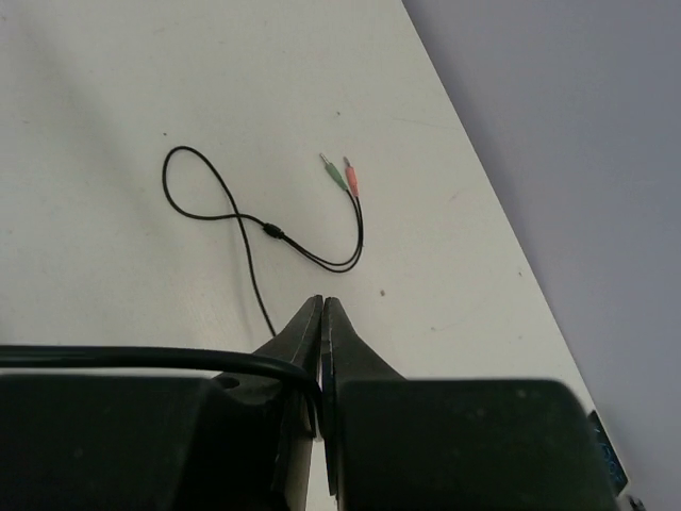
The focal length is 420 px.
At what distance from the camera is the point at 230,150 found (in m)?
0.412

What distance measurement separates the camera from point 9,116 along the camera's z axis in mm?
341

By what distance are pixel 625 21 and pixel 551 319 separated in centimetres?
34.3

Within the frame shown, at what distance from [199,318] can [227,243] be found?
0.075 m

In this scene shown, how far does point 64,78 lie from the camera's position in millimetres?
363

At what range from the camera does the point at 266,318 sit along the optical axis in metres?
0.396

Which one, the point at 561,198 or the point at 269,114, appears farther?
the point at 561,198

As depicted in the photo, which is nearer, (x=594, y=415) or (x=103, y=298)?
(x=103, y=298)

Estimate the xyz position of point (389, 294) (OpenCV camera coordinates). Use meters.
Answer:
(0.053, 0.035, 0.455)

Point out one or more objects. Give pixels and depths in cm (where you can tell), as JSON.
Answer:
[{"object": "plugs", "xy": [337, 176], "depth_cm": 44.9}, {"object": "thin black cable", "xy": [273, 228]}]

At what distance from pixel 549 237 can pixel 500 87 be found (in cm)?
19.2

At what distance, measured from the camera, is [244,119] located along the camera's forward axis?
424 millimetres

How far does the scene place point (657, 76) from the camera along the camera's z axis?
0.366m

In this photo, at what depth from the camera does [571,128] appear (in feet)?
1.455

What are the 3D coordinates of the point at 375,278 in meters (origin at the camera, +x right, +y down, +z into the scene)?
(0.037, 0.018, 0.451)

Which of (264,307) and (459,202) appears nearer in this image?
(264,307)

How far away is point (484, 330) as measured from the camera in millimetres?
499

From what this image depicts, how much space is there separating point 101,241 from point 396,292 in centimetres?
29.0
